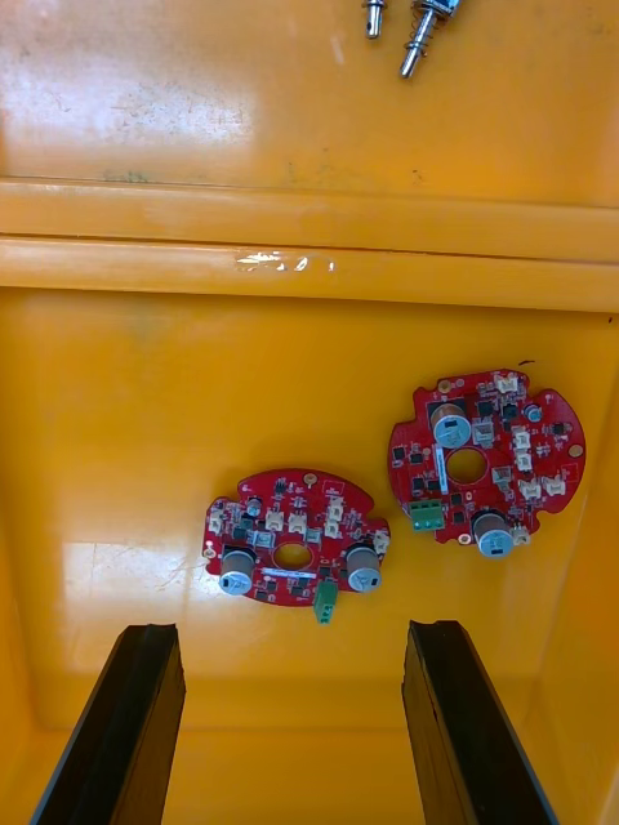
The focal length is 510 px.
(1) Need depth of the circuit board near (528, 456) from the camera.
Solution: I'd estimate 231 millimeters.
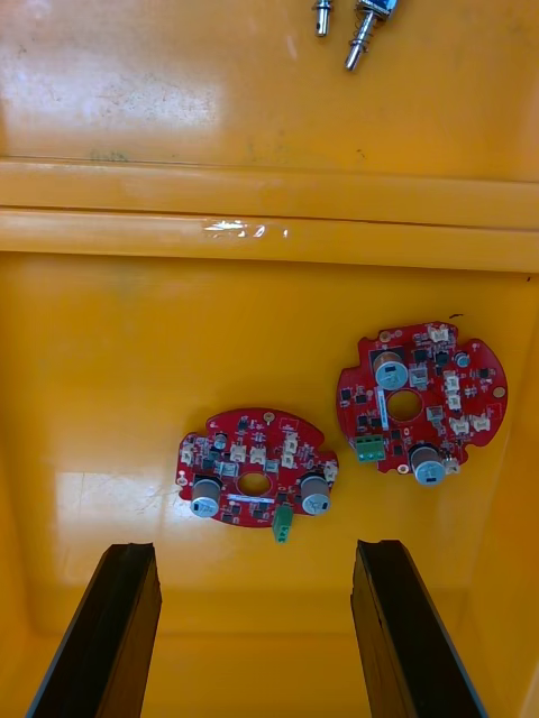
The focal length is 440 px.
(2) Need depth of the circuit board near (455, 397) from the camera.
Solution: I'd estimate 234 millimeters.
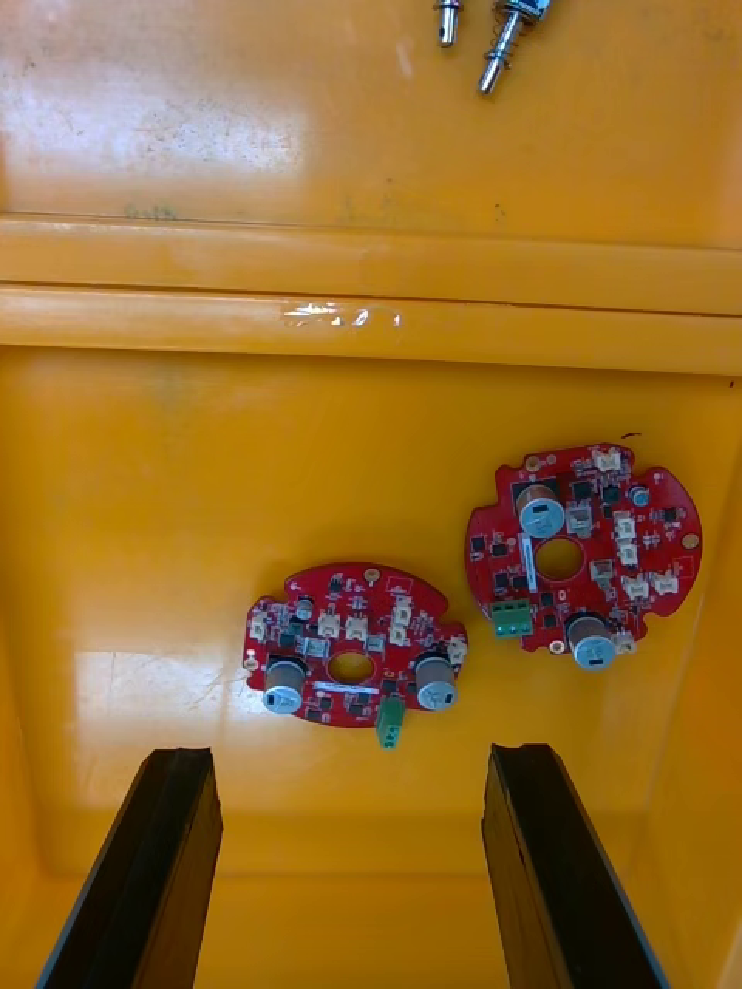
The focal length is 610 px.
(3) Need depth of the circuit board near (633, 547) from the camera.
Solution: I'd estimate 233 millimeters.
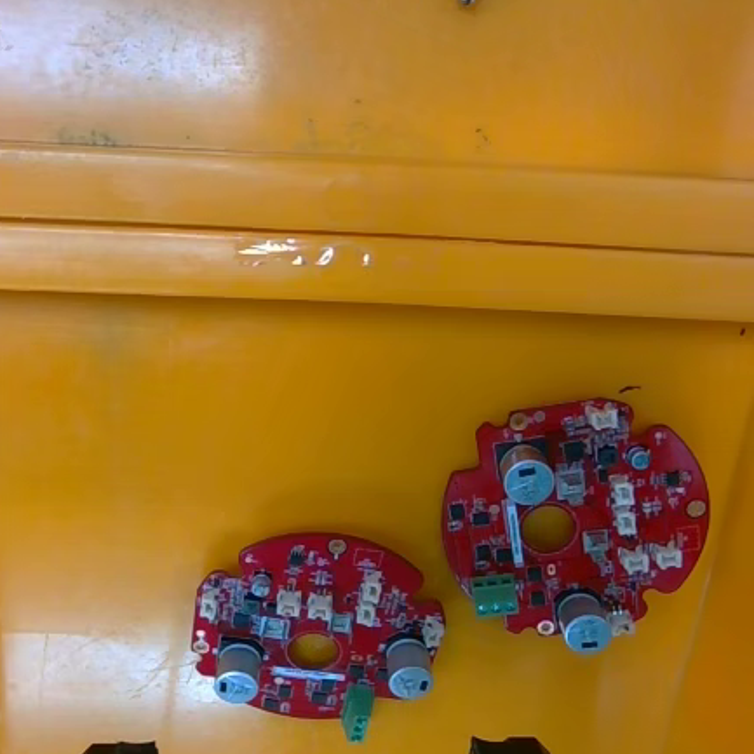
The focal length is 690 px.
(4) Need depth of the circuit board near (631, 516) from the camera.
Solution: I'd estimate 232 millimeters.
